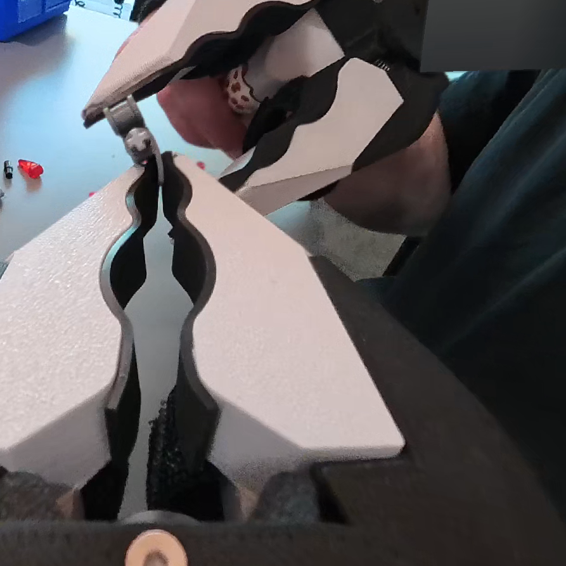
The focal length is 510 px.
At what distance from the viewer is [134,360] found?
81 mm

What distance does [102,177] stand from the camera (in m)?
0.34

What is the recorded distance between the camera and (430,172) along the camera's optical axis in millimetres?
372

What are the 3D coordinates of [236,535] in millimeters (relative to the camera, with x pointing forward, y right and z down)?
(56, -6, 25)

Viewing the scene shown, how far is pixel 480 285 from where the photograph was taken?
0.29m

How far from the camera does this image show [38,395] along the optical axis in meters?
0.07

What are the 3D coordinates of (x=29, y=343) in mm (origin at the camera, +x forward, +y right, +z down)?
(72, -39, 9)

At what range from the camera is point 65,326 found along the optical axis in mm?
76

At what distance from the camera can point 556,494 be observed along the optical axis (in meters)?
0.23

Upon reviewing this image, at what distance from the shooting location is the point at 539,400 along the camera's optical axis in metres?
0.25

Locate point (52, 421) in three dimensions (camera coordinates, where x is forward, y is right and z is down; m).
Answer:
(0.064, -0.030, 0.018)

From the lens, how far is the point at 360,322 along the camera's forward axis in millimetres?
88
